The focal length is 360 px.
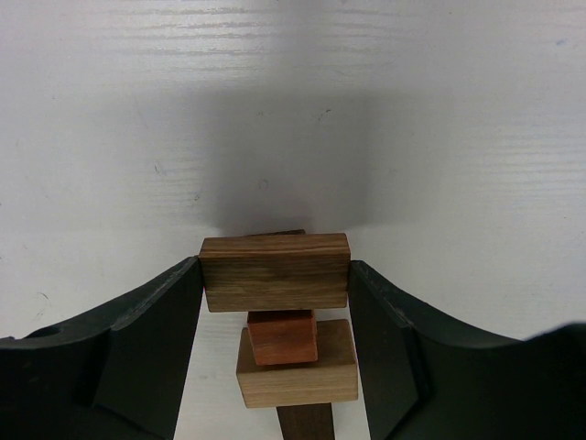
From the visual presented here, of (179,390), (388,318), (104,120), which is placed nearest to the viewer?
(388,318)

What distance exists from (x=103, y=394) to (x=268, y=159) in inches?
4.06

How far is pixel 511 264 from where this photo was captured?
0.18 m

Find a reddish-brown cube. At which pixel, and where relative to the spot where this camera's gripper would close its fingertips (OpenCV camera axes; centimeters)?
[282, 336], offset (0.2, 3.2, 1.0)

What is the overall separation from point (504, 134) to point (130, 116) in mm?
149

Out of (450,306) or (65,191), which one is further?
(450,306)

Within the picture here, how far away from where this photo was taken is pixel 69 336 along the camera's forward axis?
0.07 meters

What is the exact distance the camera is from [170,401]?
10.9 cm

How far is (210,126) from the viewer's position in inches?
5.56

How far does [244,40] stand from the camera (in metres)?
0.13

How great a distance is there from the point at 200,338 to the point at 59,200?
0.334 feet

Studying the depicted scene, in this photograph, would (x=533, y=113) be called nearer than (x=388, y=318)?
No

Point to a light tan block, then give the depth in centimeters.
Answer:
(298, 378), 17.5 centimeters

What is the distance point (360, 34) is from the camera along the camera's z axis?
125 mm

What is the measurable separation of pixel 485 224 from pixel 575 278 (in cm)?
6.4

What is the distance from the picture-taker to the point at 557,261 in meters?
0.18

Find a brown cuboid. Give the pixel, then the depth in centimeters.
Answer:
(275, 272), 14.1 centimeters

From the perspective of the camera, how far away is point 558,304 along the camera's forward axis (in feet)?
0.62

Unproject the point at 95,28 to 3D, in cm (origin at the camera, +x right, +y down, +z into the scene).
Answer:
(-6.8, -6.9, 12.3)

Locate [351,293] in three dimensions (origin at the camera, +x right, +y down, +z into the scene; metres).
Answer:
(0.024, 0.027, 0.141)
